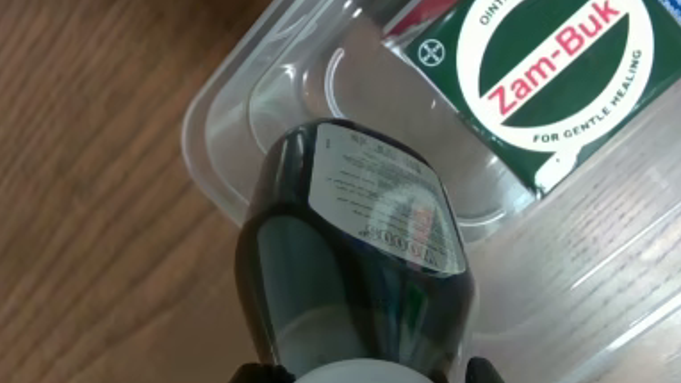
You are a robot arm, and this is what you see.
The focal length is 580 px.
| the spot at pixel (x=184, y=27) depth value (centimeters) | 24 |
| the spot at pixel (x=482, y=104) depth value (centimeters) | 17 |
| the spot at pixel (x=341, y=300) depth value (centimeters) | 9 |
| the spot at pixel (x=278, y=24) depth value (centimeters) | 24 |
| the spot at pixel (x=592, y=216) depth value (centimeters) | 25 |
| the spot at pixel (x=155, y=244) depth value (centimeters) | 28 |
